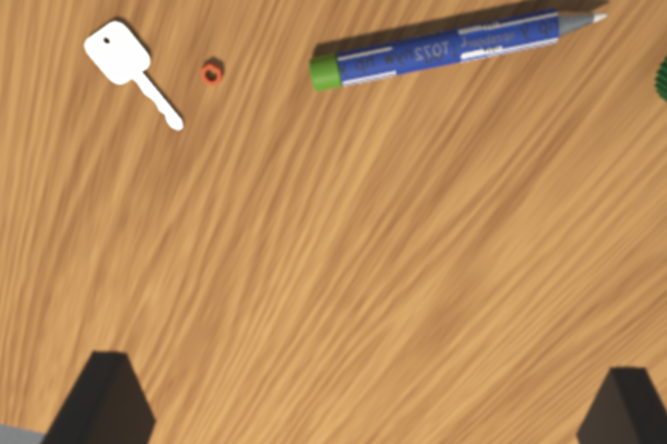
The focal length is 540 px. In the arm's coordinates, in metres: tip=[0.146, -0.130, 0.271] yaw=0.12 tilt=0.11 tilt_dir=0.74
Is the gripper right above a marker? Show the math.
Marker: pixel (445, 47)
Going straight down, the gripper lands at: (337, 42)
Offset right in the picture ≈ 0.053 m
Offset up in the picture ≈ 0.003 m
Picture right, in the arm's axes = (cos(yaw), sin(yaw)) = (cos(0.12), sin(0.12)) = (0.993, 0.120)
Picture up, in the arm's axes = (-sin(yaw), cos(yaw)) = (-0.120, 0.993)
Move = offset right × picture right + offset up × picture up = 0.053 × (0.993, 0.120) + 0.003 × (-0.120, 0.993) = (0.052, 0.009) m
New position = tip + move = (0.146, -0.130) + (0.052, 0.009) = (0.198, -0.121) m
Length of the move = √(0.052² + 0.009²) = 0.053 m
Lined up (within 0.02 m)? 0.053 ≥ 0.02, so no
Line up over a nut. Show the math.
Nut: pixel (208, 79)
Going straight down, the gripper lands at: (337, 42)
Offset right in the picture ≈ -0.066 m
Offset up in the picture ≈ -0.017 m
Picture right, in the arm's axes = (cos(yaw), sin(yaw)) = (cos(0.12), sin(0.12)) = (0.993, 0.120)
Picture up, in the arm's axes = (-sin(yaw), cos(yaw)) = (-0.120, 0.993)
Move = offset right × picture right + offset up × picture up = -0.066 × (0.993, 0.120) + (-0.017) × (-0.120, 0.993) = (-0.063, -0.025) m
New position = tip + move = (0.146, -0.130) + (-0.063, -0.025) = (0.083, -0.155) m
Length of the move = √((-0.063)² + (-0.025)²) = 0.068 m
Lined up already (within 0.02 m)? 0.068 ≥ 0.02, so no
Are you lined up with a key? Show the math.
Key: pixel (127, 62)
Going straight down, the gripper lands at: (337, 42)
Offset right in the picture ≈ -0.105 m
Offset up in the picture ≈ -0.009 m
Picture right, in the arm's axes = (cos(yaw), sin(yaw)) = (cos(0.12), sin(0.12)) = (0.993, 0.120)
Picture up, in the arm's axes = (-sin(yaw), cos(yaw)) = (-0.120, 0.993)
Move = offset right × picture right + offset up × picture up = -0.105 × (0.993, 0.120) + (-0.009) × (-0.120, 0.993) = (-0.103, -0.022) m
New position = tip + move = (0.146, -0.130) + (-0.103, -0.022) = (0.043, -0.152) m
Length of the move = √((-0.103)² + (-0.022)²) = 0.105 m
Lined up (within 0.02 m)? 0.105 ≥ 0.02, so no
